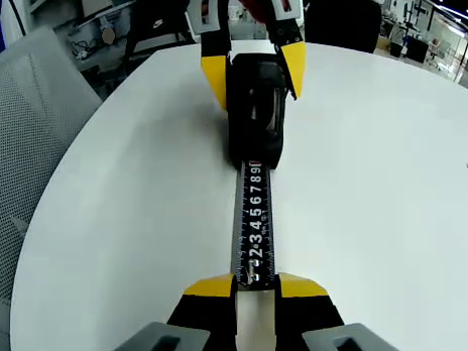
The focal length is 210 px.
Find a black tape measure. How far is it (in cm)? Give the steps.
Position in the image: (253, 210)
Edge pixels: (235, 226), (272, 225)
Apparent size = sqrt((272 - 235)^2 + (226 - 225)^2) = 37 px
Physical size ≈ 2.4 cm
Distance from the camera = focal length * physical size / apparent size = 210 * 2.4 / 37 = 13.6 cm
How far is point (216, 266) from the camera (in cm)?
13.4
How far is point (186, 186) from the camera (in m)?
0.178
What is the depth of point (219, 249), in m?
0.142
